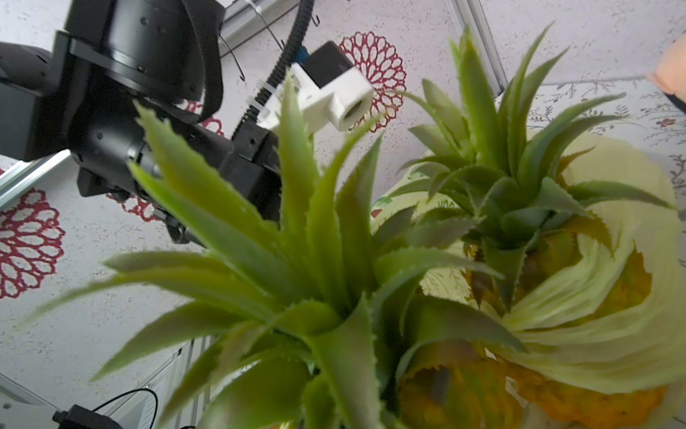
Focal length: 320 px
Operator: Which one's further back, the surface at <328, 48> or the surface at <80, 232>? Reply in plain English.
Robot: The surface at <80, 232> is the more distant one.
Operator: How far back from the surface at <621, 320> is the surface at <84, 162> along the optical axis in inches? Reply in plain English.
Robot: My estimate is 1.6 in.
Operator: For this image, is the surface at <44, 153> less than 3 in away from the camera? Write 1 for yes and 0 for no.
Robot: 0
Operator: Give me the depth of the surface at <425, 67>. (Unit: inches) Reply in plain English.
Robot: About 24.8 in from the camera.
Operator: Any idea how far the surface at <80, 232> is from the surface at <84, 162> in inches? Reply in plain English.
Robot: It's about 16.8 in.
